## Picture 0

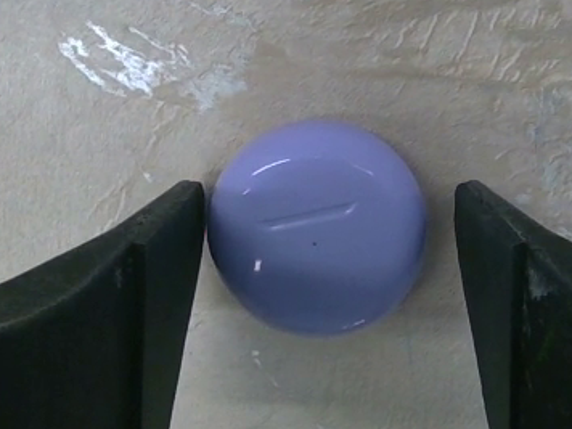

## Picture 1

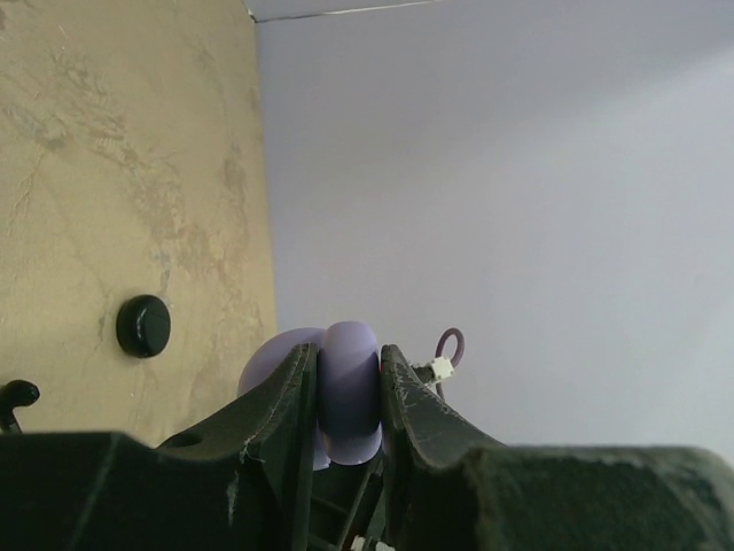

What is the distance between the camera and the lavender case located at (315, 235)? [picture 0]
Looks like 133 millimeters.
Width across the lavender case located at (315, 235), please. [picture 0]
It measures about 47 millimeters.
